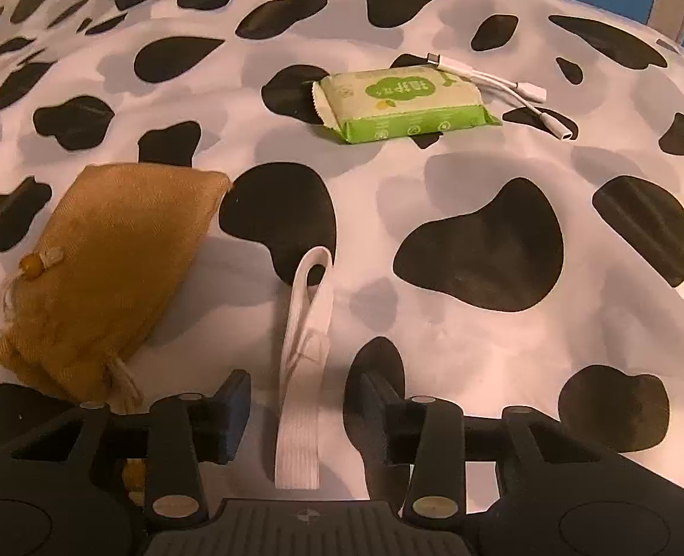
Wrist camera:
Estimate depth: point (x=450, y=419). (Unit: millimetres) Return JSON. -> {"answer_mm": 88}
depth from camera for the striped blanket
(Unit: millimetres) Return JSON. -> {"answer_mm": null}
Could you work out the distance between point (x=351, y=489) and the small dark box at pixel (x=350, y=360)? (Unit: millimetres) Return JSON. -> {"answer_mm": null}
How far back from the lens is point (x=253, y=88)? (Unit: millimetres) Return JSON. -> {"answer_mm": 270}
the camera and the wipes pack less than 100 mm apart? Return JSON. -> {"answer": false}
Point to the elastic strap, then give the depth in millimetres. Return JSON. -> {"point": [305, 331], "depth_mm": 175}
